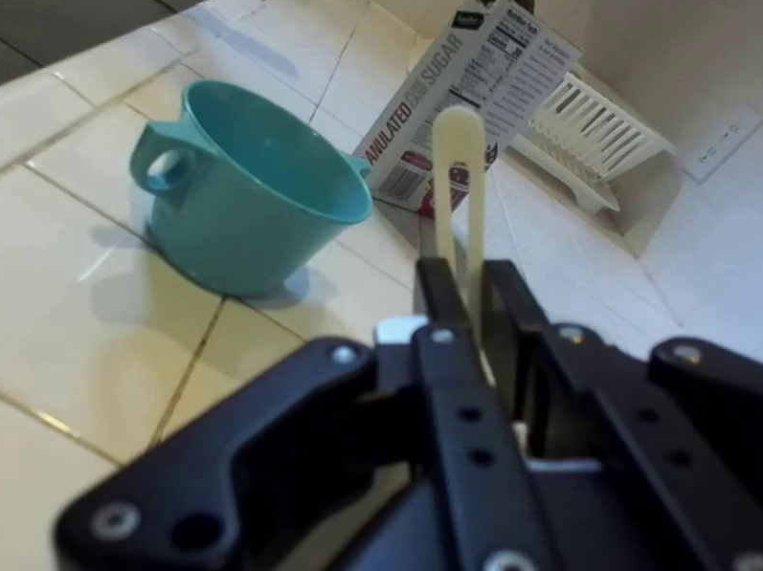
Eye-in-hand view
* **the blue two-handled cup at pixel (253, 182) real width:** 8.6 cm
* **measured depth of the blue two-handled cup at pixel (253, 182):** 26.5 cm
